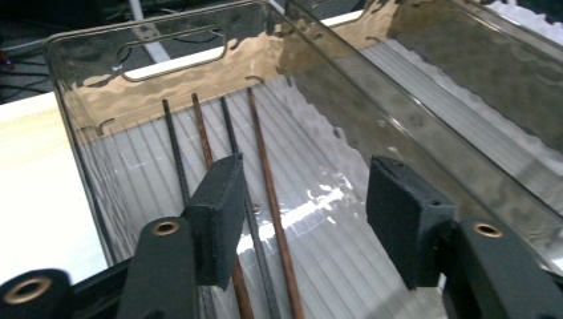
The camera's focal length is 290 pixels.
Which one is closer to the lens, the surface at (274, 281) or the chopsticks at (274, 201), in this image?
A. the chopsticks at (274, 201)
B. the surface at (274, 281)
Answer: B.
